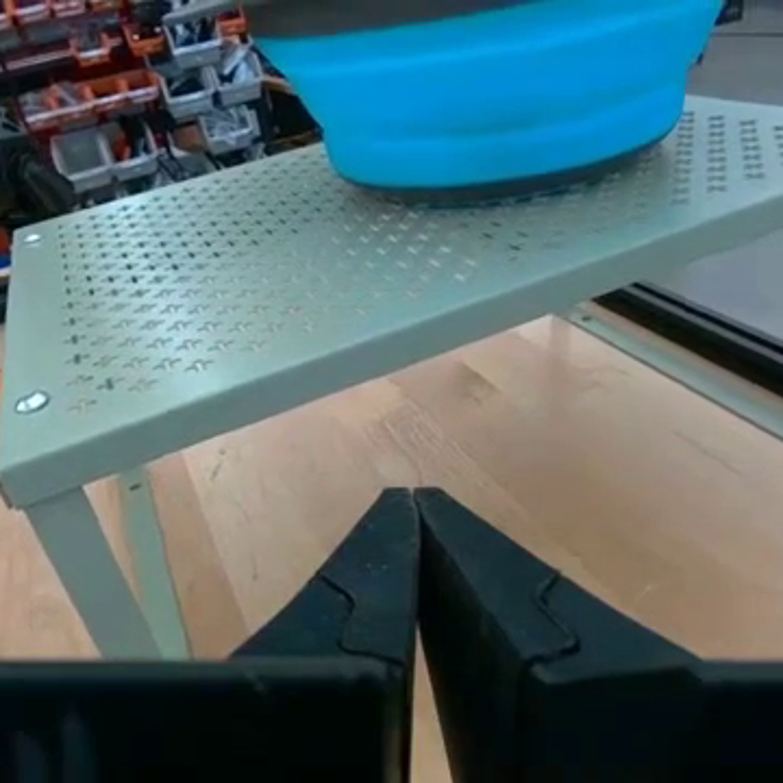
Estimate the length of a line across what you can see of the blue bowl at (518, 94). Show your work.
Physical span: about 13.0 cm
Opposite edges: (313, 114), (685, 76)
Span in pixels = sqrt((685 - 313)^2 + (114 - 76)^2) = 374 px
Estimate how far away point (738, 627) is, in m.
0.263
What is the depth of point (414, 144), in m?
0.242
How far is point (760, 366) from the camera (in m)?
0.375
